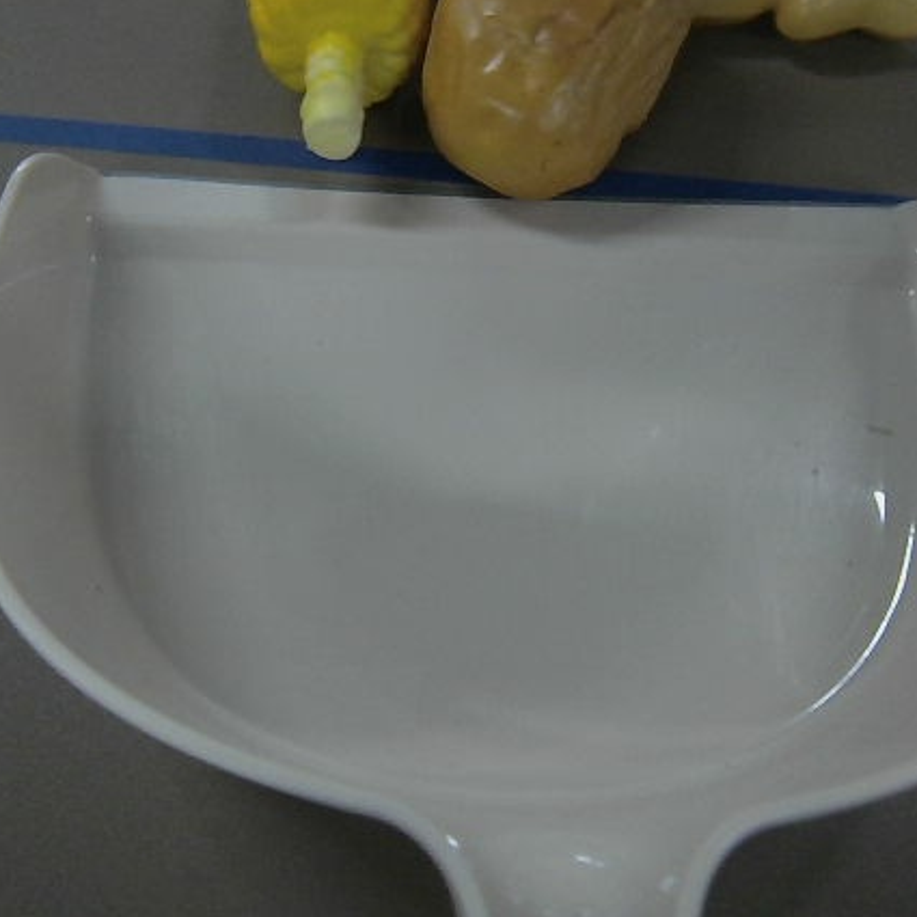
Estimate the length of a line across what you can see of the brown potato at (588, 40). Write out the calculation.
Real size: about 6.3 cm
Opposite edges: (432, 32), (677, 45)
Size in the image = sqrt((677 - 432)^2 + (45 - 32)^2) = 245 px
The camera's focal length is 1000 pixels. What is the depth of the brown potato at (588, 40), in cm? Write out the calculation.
Depth = focal length * real size / size in the image = 1000 * 6.3 / 245 = 25.7 cm
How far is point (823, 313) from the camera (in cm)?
25.7
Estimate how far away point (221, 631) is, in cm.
21.5
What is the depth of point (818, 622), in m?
0.219
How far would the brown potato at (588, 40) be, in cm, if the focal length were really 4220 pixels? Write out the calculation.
Depth = focal length * real size / size in the image = 4220 * 6.3 / 245 = 108.5 cm
